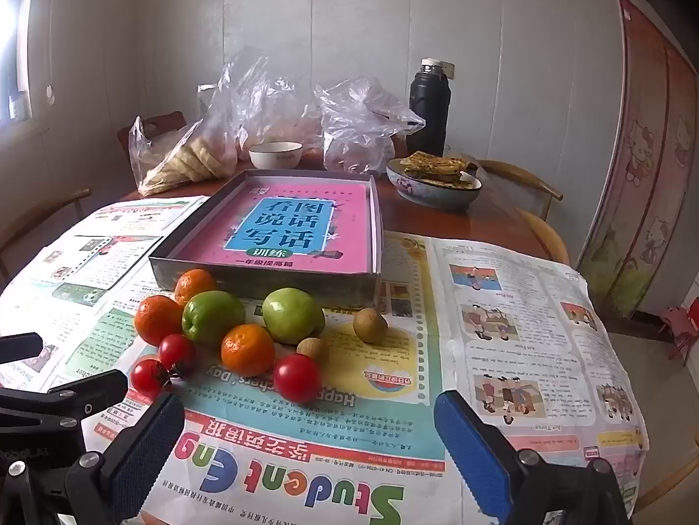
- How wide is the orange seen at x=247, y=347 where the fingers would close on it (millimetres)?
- Something like 37 mm.
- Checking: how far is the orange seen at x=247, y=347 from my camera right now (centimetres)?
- The orange seen at x=247, y=347 sits about 19.7 cm away.
